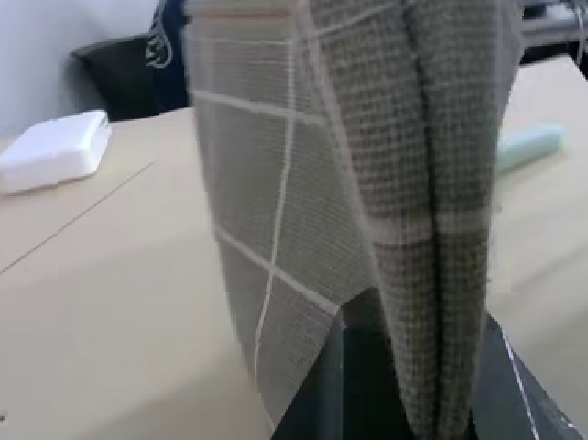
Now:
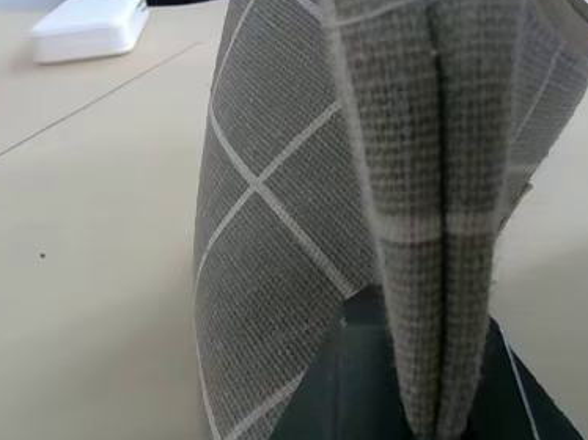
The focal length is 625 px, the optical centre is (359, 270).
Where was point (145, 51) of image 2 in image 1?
[109, 170]
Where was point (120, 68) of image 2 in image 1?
[87, 190]
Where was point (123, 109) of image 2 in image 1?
[90, 233]
